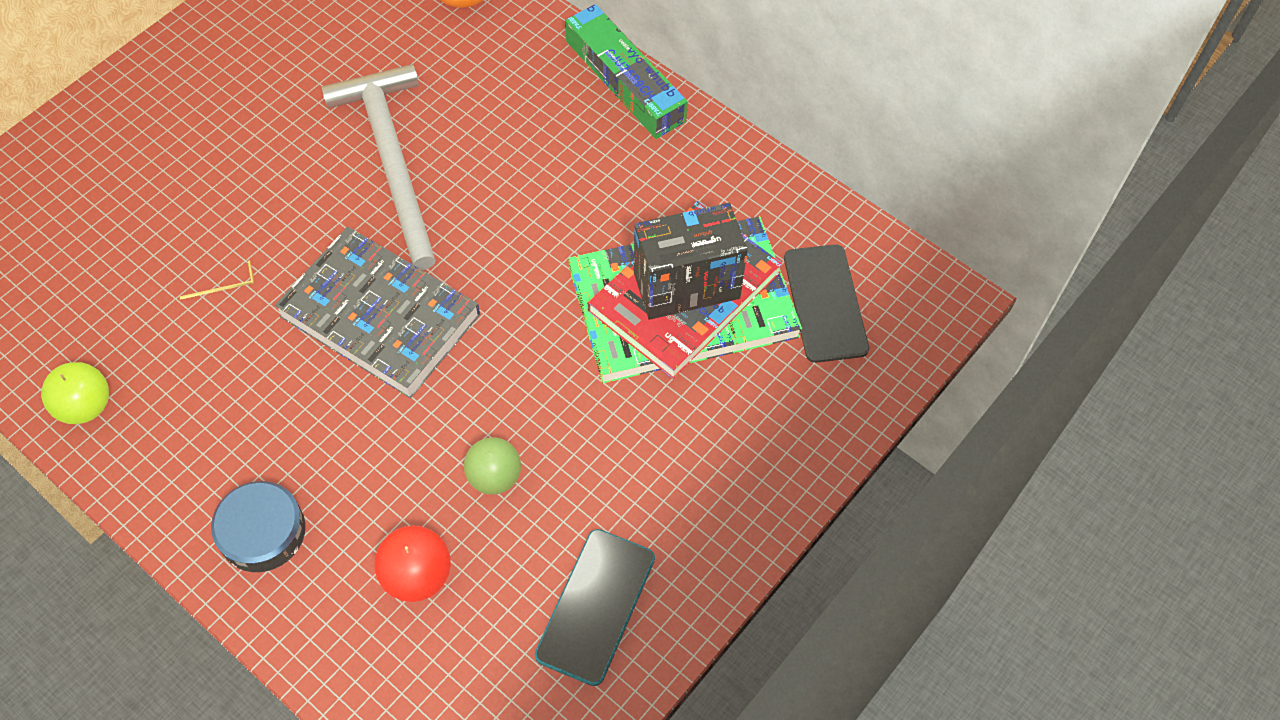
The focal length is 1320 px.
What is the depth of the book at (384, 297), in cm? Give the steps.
Physical span: about 12.7 cm
Edges: (346, 358), (407, 262)
Apparent span = sqrt((407 - 346)^2 + (358 - 262)^2) = 114 px
Distance from the camera = focal length * physical span / apparent span = 1320 * 12.7 / 114 = 147.1 cm
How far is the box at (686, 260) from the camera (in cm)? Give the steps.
Physical span: about 12.1 cm
Edges: (634, 273), (746, 247)
Apparent span = sqrt((746 - 634)^2 + (273 - 247)^2) = 115 px
Distance from the camera = focal length * physical span / apparent span = 1320 * 12.1 / 115 = 138.9 cm
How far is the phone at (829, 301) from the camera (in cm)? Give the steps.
Physical span: about 7.0 cm
Edges: (795, 310), (856, 296)
Apparent span = sqrt((856 - 795)^2 + (310 - 296)^2) = 63 px
Distance from the camera = focal length * physical span / apparent span = 1320 * 7.0 / 63 = 146.7 cm
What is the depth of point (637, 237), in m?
1.33
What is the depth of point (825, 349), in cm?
140.6
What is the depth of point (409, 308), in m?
1.41
